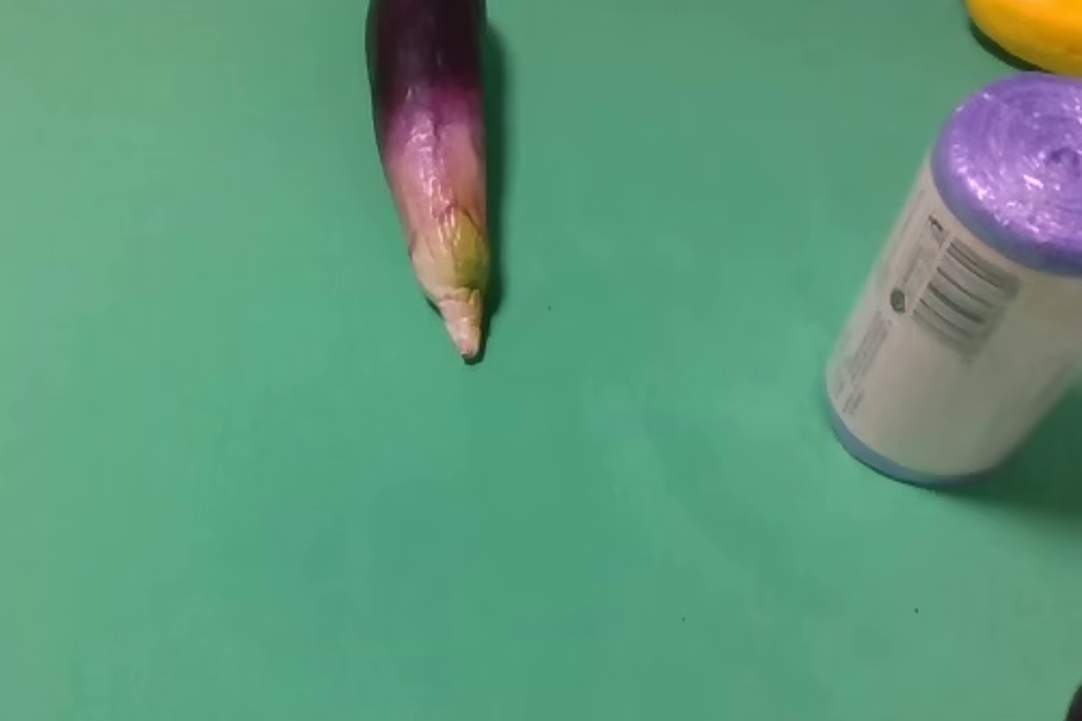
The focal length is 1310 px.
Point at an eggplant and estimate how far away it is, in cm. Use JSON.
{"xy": [424, 24], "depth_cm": 45.2}
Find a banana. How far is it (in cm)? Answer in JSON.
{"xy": [1063, 22], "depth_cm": 49.2}
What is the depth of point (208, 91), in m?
0.49
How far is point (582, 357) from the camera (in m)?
0.43
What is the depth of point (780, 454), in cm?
41.4
